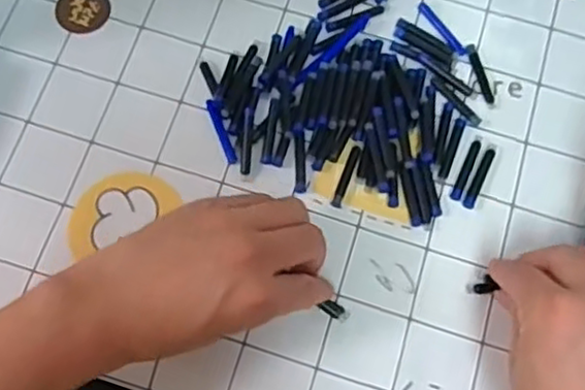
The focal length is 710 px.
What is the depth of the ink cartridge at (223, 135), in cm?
49.1
